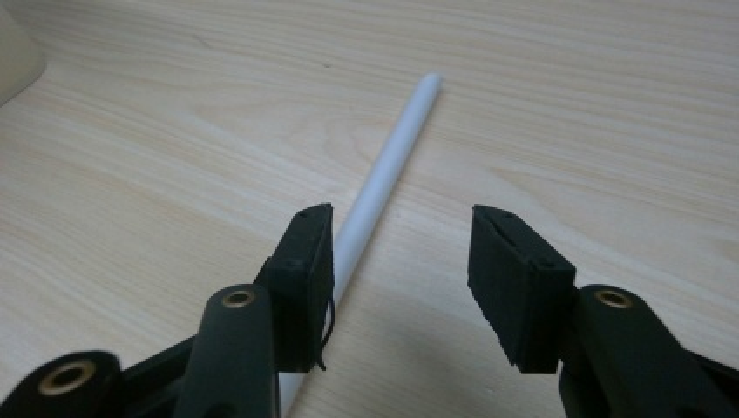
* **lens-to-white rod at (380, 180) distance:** 159 mm
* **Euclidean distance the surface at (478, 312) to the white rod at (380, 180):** 64 mm
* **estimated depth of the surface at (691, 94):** 186 mm
